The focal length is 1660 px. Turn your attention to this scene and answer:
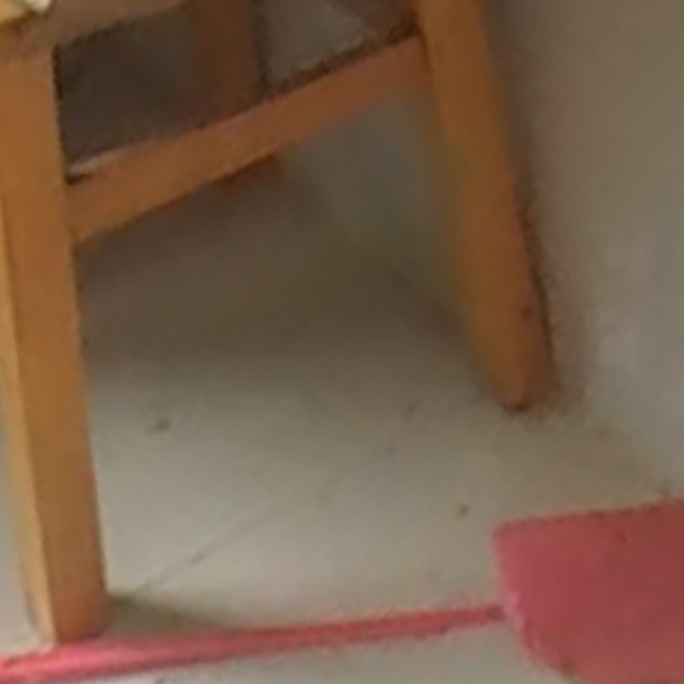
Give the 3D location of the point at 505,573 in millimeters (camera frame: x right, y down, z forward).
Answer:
(89, 127, 931)

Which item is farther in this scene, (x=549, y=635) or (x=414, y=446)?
(x=414, y=446)

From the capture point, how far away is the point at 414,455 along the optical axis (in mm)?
1006

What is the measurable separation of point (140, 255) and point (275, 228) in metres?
0.104

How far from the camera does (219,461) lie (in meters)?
1.007

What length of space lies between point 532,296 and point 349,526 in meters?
0.171

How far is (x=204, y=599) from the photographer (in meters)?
0.933

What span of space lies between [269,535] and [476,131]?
26.1 cm

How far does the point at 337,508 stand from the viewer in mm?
980

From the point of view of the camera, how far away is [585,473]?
0.989m

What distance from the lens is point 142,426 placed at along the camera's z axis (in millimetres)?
1028

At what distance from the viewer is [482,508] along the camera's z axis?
0.967m

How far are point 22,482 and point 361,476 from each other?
222mm

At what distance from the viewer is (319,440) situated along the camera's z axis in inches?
40.13

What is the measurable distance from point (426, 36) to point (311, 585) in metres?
0.311

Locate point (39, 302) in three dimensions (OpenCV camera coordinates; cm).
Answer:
(-14.9, -2.0, 81.3)

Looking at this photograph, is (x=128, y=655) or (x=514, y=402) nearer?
(x=128, y=655)

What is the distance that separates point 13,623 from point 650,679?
13.86 inches

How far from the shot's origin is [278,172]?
123.1 cm

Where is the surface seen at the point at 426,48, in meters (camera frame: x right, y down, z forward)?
(0.044, -0.154, 0.870)
